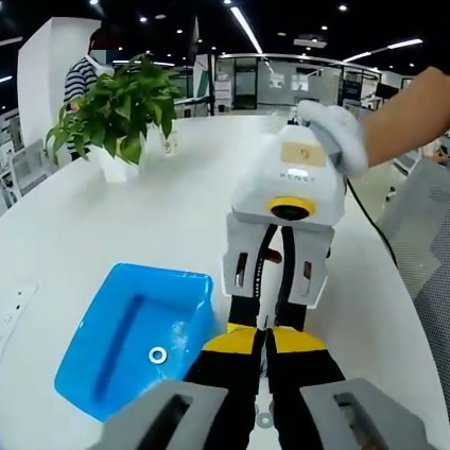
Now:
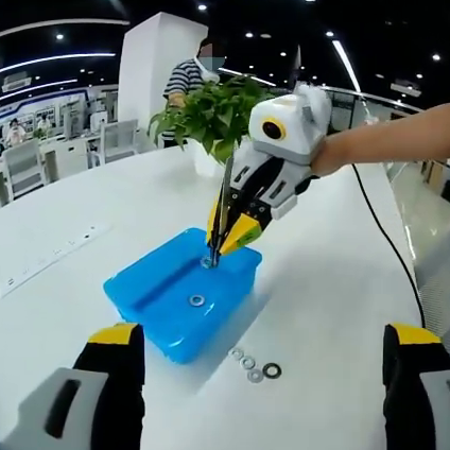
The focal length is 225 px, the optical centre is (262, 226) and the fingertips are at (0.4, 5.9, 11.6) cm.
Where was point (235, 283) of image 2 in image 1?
[192, 318]
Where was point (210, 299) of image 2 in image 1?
[172, 350]
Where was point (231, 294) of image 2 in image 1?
[193, 333]
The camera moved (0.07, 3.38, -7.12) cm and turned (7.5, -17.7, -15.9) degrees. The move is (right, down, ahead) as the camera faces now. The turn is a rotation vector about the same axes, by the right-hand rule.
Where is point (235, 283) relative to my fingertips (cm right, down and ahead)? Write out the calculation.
Match in image 1: (192, 318)
Lens distortion: too large to triangulate
Depth ≈ 24.1 cm
Right of the camera ≈ -3.0 cm
Down from the camera ≈ 6.3 cm
Offset = (right, down, depth) - fingertips = (-3.0, 6.3, 24.1) - (0.4, 5.9, 11.6) = (-3.4, 0.4, 12.5) cm
Between the fingers? no
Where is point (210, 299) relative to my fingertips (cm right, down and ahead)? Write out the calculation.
Match in image 1: (172, 350)
Lens distortion: too large to triangulate
Depth ≈ 27.0 cm
Right of the camera ≈ -6.6 cm
Down from the camera ≈ 9.3 cm
Offset = (right, down, depth) - fingertips = (-6.6, 9.3, 27.0) - (0.4, 5.9, 11.6) = (-7.0, 3.4, 15.4) cm
Between the fingers? no
